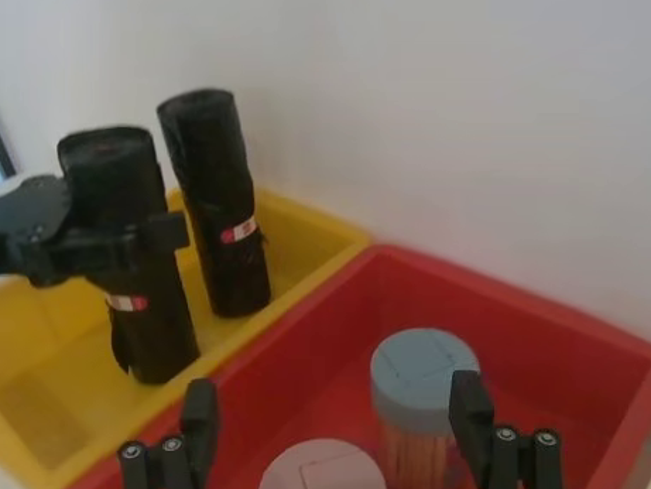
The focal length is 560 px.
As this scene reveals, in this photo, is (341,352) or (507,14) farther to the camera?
(341,352)

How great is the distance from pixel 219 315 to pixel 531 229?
8.44 inches

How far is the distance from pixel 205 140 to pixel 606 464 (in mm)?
252

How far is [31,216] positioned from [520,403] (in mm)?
274

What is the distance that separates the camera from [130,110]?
0.470 metres

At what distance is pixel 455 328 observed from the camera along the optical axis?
12.71 inches

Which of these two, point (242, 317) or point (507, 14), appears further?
point (242, 317)

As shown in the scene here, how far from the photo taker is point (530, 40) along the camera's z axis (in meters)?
0.254

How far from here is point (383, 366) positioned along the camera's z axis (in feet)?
0.808

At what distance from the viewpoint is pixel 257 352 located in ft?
0.916

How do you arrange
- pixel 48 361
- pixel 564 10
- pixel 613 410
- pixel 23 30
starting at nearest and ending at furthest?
pixel 564 10
pixel 613 410
pixel 48 361
pixel 23 30

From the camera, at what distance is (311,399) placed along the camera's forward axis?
0.323 meters

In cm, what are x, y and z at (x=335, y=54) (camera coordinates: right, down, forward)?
(0.5, -10.7, 32.0)

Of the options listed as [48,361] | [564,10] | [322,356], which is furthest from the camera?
[48,361]

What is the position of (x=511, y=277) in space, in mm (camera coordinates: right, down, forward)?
(104, 19, 312)

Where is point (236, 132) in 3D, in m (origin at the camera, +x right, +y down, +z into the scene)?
(-0.053, -0.066, 0.329)

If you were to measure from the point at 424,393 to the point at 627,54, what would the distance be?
164mm

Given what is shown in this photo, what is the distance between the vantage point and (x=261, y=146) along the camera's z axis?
0.395m

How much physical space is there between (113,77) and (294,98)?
195mm

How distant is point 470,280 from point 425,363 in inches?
3.28

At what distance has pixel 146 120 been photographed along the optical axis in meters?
0.462

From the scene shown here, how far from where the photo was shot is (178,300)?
31.9 centimetres
